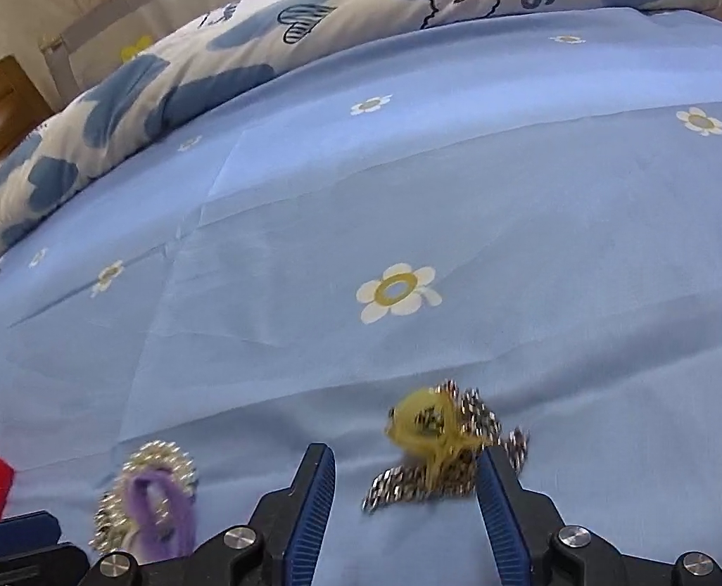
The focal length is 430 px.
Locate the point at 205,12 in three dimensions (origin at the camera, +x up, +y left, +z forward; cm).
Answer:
(97.5, 54.8, 119.5)

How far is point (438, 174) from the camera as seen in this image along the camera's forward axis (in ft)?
1.033

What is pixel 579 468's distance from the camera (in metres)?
0.139

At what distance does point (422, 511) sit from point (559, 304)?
0.118m

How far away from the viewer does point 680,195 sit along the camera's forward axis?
0.221 m

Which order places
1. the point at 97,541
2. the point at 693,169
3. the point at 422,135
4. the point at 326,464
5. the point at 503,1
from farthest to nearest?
the point at 503,1 > the point at 422,135 > the point at 693,169 > the point at 97,541 > the point at 326,464

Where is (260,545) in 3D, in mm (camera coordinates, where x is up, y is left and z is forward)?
(-48, 21, 72)

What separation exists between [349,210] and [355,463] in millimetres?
195

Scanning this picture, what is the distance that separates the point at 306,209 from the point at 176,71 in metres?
0.574

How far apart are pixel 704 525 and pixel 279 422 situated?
0.190 meters

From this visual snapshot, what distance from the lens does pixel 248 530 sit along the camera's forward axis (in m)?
0.076

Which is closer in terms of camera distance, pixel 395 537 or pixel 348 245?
pixel 395 537

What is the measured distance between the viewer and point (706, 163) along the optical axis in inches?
9.23

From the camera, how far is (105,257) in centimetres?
44.6

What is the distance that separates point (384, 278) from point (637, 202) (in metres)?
0.168

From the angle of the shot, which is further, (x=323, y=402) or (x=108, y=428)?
(x=108, y=428)

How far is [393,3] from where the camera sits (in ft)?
1.984

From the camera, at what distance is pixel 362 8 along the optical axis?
616mm

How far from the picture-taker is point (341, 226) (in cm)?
30.5

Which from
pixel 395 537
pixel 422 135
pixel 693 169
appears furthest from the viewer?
pixel 422 135

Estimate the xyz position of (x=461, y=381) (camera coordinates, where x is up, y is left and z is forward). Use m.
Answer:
(-0.039, -0.045, 0.186)

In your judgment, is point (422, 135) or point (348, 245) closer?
point (348, 245)

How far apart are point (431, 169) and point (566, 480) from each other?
0.249m
